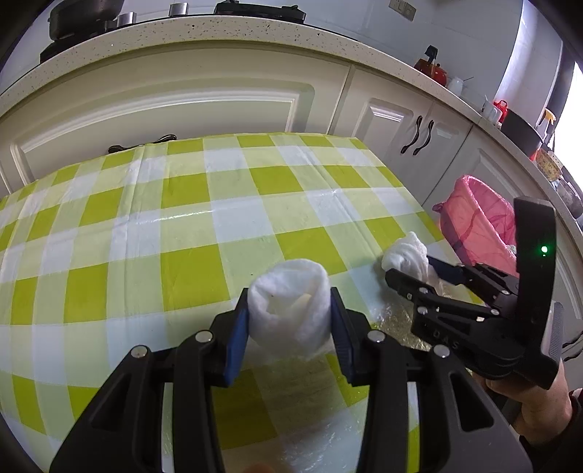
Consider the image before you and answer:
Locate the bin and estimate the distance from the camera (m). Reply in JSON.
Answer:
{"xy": [474, 226], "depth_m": 0.245}

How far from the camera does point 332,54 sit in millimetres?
266

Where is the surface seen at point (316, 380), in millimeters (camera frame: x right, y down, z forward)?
(19, 107, 146)

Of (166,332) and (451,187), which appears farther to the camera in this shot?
(451,187)

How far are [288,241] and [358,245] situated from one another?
0.08 meters

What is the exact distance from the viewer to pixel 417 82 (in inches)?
13.43

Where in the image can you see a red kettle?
[432, 69]

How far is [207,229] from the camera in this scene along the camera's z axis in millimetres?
212

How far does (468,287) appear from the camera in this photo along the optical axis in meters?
0.17

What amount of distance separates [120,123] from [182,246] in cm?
27.2

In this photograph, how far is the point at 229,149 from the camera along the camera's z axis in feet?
1.01

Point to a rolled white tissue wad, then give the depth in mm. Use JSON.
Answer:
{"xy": [290, 309], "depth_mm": 107}

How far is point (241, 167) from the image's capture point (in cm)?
28.5

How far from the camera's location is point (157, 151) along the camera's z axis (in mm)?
278

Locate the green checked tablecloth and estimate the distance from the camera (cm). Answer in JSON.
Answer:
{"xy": [182, 226], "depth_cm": 20.8}

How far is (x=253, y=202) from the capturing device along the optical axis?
0.811 feet

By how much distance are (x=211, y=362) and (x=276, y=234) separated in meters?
0.17

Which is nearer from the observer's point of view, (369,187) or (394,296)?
(394,296)

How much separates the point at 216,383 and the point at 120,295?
0.487 ft

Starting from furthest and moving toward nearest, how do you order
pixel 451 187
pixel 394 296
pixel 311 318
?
pixel 451 187
pixel 394 296
pixel 311 318

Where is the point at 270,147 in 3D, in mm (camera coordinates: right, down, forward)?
(-31, -145, 332)
